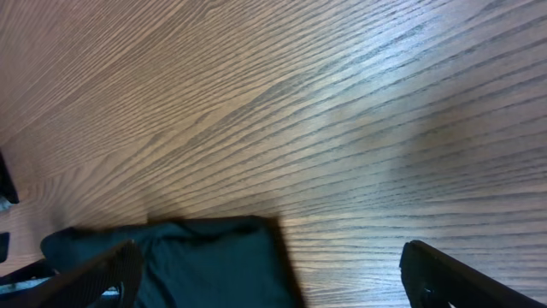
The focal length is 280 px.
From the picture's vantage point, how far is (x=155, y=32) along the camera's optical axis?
27.8cm

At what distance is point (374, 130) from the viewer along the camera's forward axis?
20.7 cm

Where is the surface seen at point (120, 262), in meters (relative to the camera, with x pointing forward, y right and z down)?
(0.082, -0.045, 0.033)

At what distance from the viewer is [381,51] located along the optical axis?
0.632 ft

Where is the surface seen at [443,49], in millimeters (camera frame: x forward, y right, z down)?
(176, 111, -67)

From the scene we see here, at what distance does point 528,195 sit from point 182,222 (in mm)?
312

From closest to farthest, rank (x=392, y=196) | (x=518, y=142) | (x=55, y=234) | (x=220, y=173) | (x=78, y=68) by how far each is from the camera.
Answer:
(x=518, y=142) < (x=392, y=196) < (x=220, y=173) < (x=78, y=68) < (x=55, y=234)

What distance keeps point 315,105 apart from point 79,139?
1.121 feet

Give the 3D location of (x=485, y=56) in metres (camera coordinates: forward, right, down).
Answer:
(0.168, 0.131, -0.059)

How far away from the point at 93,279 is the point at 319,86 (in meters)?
0.189

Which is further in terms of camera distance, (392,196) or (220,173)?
(220,173)

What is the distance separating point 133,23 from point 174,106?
9.7 centimetres

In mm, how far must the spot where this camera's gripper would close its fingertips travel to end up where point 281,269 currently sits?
191

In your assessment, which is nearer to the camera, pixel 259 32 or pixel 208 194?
pixel 259 32

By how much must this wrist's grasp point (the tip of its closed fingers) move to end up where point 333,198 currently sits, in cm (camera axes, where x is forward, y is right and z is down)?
(14.0, 5.3, 0.4)

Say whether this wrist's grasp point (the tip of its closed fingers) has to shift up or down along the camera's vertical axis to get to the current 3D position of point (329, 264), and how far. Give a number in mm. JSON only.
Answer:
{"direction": "down", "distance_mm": 67}

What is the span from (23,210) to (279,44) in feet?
1.949

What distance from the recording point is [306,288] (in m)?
0.269

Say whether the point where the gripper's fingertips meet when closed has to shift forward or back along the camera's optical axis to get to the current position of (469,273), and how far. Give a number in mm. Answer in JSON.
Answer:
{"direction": "back", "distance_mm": 27}

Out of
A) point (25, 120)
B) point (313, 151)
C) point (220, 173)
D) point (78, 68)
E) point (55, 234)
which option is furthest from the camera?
point (25, 120)

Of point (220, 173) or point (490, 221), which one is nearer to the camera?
point (490, 221)

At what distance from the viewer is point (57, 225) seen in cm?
47.2

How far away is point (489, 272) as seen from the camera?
0.195 metres

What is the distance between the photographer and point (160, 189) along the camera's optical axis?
33.0cm

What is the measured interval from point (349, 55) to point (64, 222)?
51.4 centimetres

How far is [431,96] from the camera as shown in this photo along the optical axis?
0.609 ft

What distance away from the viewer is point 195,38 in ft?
0.848
